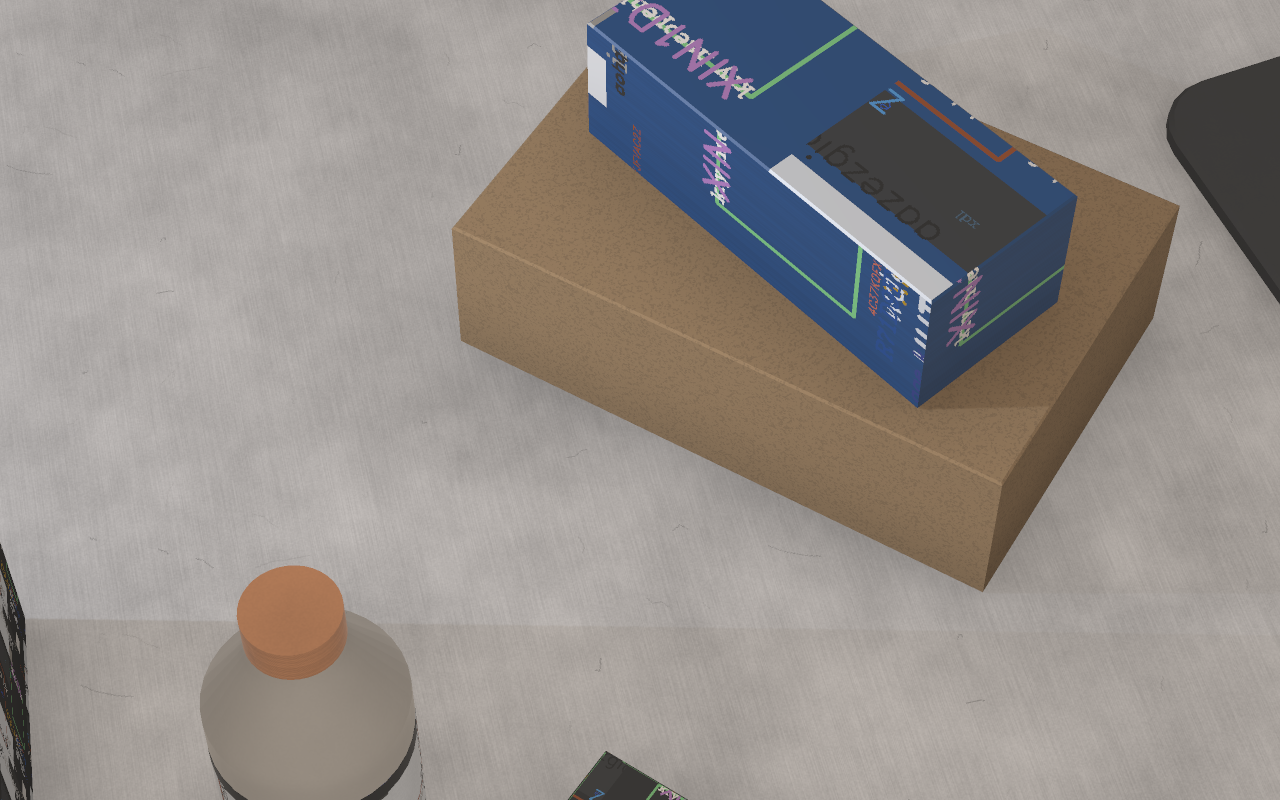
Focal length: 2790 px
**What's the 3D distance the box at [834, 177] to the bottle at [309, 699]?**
That's roughly 25.8cm.

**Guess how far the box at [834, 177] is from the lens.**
The box at [834, 177] sits about 91.9cm away.

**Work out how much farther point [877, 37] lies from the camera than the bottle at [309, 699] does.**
My estimate is 33.6cm.

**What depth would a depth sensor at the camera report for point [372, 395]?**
Looks like 101.8cm.

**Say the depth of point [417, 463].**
The depth is 100.0cm.

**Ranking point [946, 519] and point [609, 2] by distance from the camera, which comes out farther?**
Point [609, 2] is further away.

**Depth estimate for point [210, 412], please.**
It's 101.4cm away.

